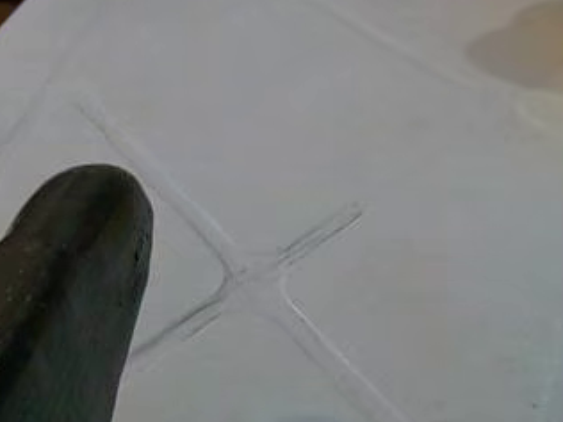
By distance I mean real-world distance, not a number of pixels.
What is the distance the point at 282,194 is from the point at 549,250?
0.07 metres

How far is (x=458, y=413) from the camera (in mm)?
139

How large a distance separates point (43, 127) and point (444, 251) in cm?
11.4

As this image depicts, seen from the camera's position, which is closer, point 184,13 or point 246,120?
point 246,120

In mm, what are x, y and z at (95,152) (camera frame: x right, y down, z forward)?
(-50, -16, 197)

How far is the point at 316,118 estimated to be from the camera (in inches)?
8.55

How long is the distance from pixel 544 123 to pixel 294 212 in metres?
0.09

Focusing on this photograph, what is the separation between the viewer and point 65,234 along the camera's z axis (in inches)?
3.19

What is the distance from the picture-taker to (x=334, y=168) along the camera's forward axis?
0.650 feet

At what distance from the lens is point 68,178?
9.4cm

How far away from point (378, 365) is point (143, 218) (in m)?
0.07

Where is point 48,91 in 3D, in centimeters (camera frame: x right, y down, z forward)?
(-6.9, -3.6, 22.0)

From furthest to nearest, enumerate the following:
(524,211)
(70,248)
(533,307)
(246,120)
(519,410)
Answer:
(246,120), (524,211), (533,307), (519,410), (70,248)

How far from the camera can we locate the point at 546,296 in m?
0.16

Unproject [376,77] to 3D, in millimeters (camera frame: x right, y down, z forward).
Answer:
(32, -45, 240)

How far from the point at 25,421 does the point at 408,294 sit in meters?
0.11

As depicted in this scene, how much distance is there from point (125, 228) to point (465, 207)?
0.386 feet

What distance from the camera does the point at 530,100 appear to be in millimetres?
233

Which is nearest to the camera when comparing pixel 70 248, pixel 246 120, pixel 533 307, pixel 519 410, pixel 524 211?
pixel 70 248

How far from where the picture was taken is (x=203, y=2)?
277 mm

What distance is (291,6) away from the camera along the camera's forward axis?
280 mm

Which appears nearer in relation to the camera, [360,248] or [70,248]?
[70,248]

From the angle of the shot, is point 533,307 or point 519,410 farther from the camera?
point 533,307
